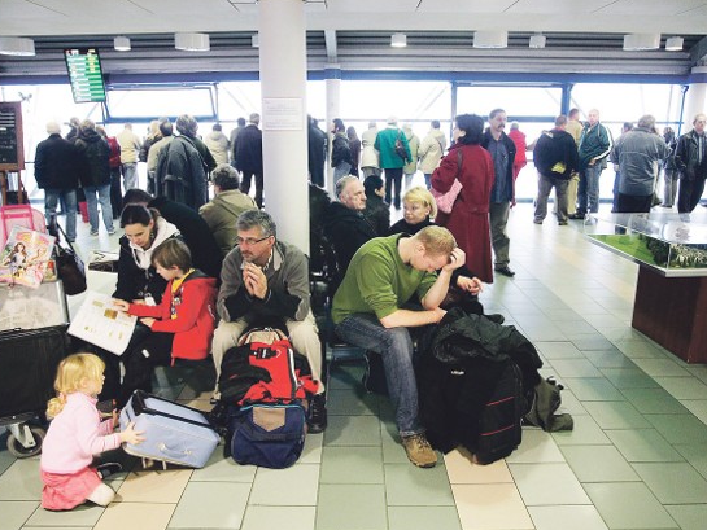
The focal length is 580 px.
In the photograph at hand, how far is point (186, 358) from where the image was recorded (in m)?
3.39

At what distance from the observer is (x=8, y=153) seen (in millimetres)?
3813

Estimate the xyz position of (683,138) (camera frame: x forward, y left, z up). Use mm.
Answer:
(8822, -5036, 1943)

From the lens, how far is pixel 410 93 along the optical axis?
12.8m

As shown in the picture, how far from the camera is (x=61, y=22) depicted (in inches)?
231

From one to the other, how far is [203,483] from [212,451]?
207 mm

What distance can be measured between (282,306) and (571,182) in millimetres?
8088

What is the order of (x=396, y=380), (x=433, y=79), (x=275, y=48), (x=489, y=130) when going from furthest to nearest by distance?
(x=433, y=79) → (x=489, y=130) → (x=275, y=48) → (x=396, y=380)

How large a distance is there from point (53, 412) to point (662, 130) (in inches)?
493

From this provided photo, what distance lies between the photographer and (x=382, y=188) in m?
4.92

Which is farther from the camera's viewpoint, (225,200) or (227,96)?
(227,96)

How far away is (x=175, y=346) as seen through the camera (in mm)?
3372

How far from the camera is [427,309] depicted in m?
3.38

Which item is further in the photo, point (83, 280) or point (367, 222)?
point (367, 222)

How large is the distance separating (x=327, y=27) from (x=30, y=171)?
33.2 ft

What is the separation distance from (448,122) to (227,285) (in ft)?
33.7

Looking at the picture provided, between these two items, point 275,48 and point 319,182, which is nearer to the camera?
point 275,48

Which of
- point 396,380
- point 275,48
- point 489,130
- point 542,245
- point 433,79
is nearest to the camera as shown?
point 396,380

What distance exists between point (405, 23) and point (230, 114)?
7001 millimetres

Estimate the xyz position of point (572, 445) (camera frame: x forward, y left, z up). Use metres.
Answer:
(3.19, -1.21, -1.00)

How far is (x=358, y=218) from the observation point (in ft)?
13.5

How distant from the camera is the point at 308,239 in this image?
4.16 metres

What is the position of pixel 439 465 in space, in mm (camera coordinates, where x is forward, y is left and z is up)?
(3019, -448, -1051)
